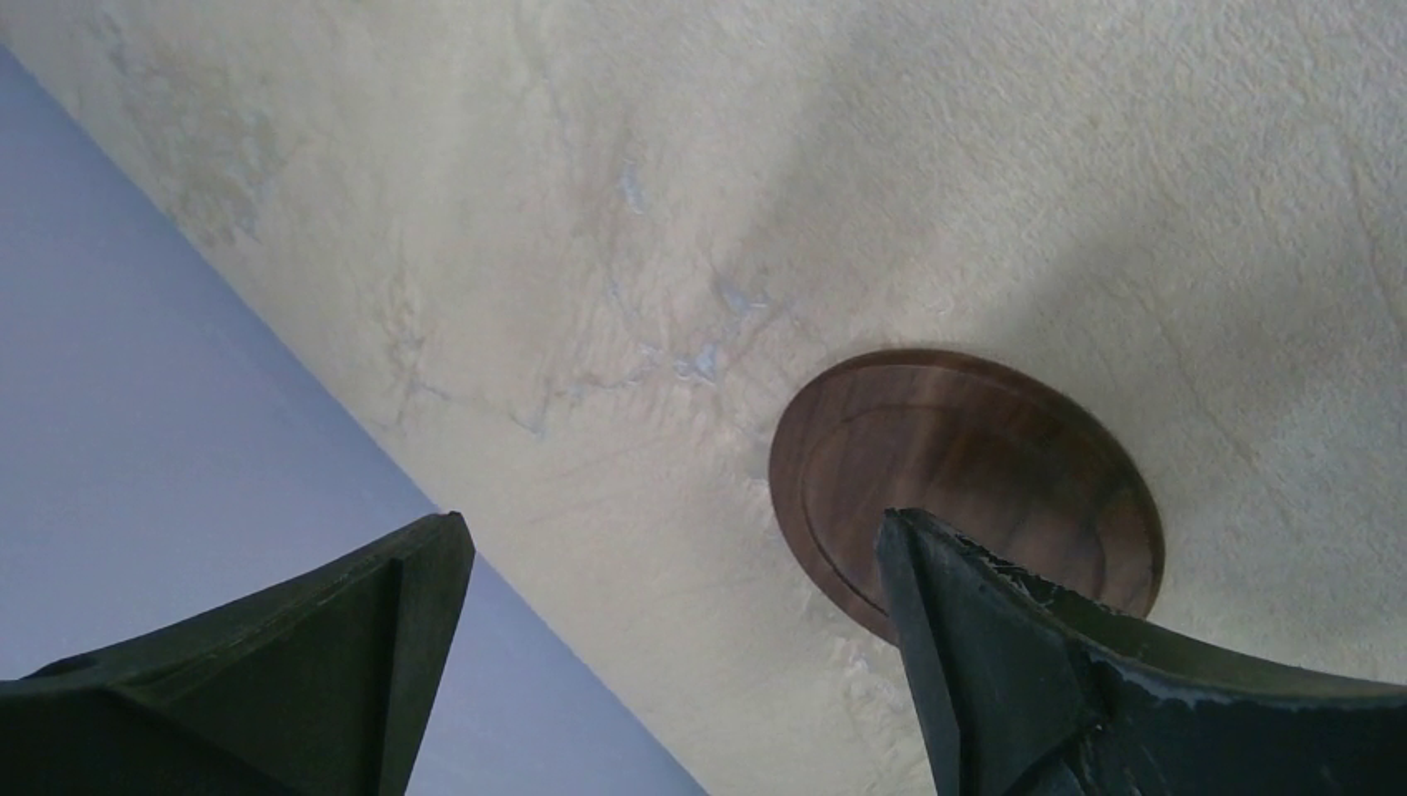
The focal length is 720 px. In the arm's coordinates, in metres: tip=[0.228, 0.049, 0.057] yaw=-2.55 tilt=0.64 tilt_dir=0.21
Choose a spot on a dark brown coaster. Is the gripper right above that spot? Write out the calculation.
Dark brown coaster: at (963, 466)
Going straight down, the gripper lands at: (782, 423)
Error right in the picture ~ 0.044 m
Error up in the picture ~ 0.006 m (as if seen from straight overhead; perspective puts the point's pixel below the landing spot)
Picture right, in the arm's axes = (cos(yaw), sin(yaw)) = (cos(-2.55), sin(-2.55)) = (-0.830, -0.558)
Picture up, in the arm's axes = (-sin(yaw), cos(yaw)) = (0.558, -0.830)
Move = error right * picture right + error up * picture up = 0.044 * (-0.830, -0.558) + 0.006 * (0.558, -0.830) = (-0.033, -0.030) m
Target = tip + move = (0.228, 0.049) + (-0.033, -0.030) = (0.195, 0.019) m
Distance to move = sqrt((-0.033)**2 + (-0.030)**2) = 0.045 m
Lined up (within 0.02 m)? 0.045 >= 0.02, so no
